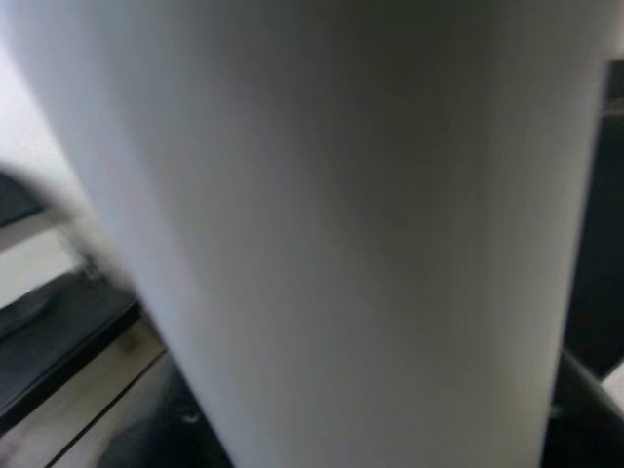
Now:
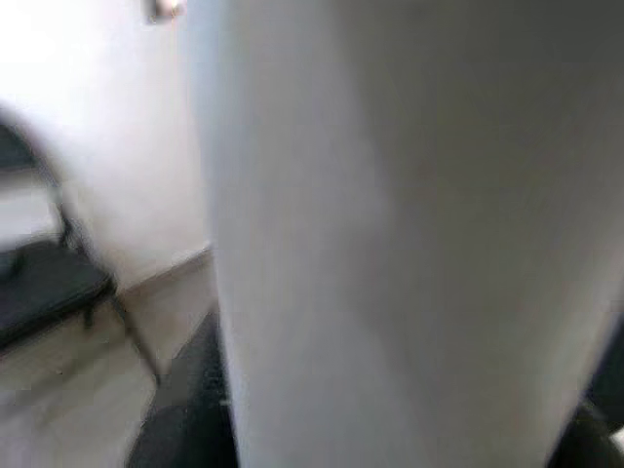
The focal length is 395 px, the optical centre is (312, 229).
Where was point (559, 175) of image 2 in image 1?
out of view
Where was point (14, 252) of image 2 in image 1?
[41, 292]
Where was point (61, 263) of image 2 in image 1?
[88, 294]
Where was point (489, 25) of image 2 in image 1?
out of view
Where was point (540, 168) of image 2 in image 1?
out of view
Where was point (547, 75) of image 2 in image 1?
out of view
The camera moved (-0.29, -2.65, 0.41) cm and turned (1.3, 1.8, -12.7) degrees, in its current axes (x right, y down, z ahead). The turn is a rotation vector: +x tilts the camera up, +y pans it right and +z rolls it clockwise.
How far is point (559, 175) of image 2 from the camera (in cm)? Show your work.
Same point in image 1: out of view, so can't triangulate
Estimated depth ≈ 4.6 cm
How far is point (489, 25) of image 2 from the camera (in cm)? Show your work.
Same point in image 1: out of view, so can't triangulate
Estimated depth ≈ 4.0 cm
